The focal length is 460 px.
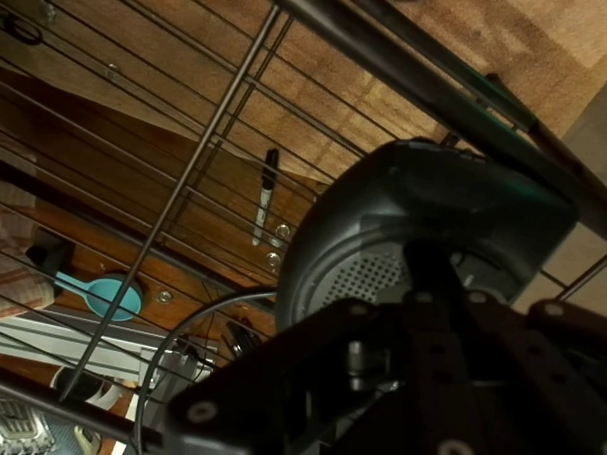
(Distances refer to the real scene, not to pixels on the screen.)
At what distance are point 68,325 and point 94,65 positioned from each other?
0.36 metres

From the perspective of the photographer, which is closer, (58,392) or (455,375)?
(455,375)

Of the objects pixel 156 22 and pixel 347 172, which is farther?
pixel 156 22

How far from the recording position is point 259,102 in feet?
1.65

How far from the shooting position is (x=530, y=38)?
435 millimetres

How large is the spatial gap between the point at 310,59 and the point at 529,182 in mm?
342

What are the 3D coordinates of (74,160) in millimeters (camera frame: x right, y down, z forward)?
(-266, -78, 565)

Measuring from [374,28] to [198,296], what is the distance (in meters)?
0.53

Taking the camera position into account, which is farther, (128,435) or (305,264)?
(128,435)

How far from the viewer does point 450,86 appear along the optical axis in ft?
0.60

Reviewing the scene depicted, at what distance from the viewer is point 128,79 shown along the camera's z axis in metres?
0.50

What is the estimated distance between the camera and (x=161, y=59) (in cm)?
49.2

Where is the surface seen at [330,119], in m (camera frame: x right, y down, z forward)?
(0.029, -0.117, 0.499)

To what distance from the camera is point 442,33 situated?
0.44 meters

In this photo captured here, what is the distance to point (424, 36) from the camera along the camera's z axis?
32.3 cm

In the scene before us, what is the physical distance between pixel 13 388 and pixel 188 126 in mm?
318

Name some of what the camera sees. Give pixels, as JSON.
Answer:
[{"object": "cable", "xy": [158, 356]}]

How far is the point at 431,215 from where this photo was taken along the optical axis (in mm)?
165
